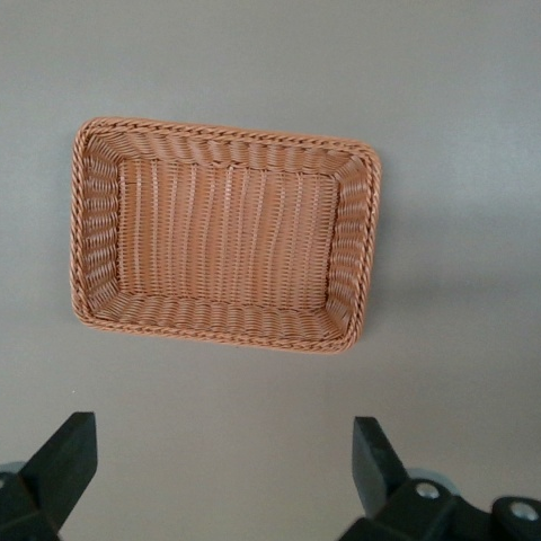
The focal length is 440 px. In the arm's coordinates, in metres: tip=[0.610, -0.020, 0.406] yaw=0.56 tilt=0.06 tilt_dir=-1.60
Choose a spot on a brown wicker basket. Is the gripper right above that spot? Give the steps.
Brown wicker basket: at (227, 133)
Where the gripper would land: (254, 281)
Error right in the picture ≈ -0.027 m
Error up in the picture ≈ 0.174 m
Picture right, in the arm's axes = (cos(yaw), sin(yaw)) = (cos(0.56), sin(0.56)) = (0.847, 0.531)
Picture up, in the arm's axes = (-sin(yaw), cos(yaw)) = (-0.531, 0.847)
Move = error right × picture right + error up × picture up = -0.027 × (0.847, 0.531) + 0.174 × (-0.531, 0.847) = (-0.115, 0.133) m
Goal = tip + move = (0.610, -0.020) + (-0.115, 0.133) = (0.495, 0.113) m
Length of the move = √((-0.115)² + 0.133²) = 0.176 m
Lined up (within 0.02 m)? 0.176 ≥ 0.02, so no
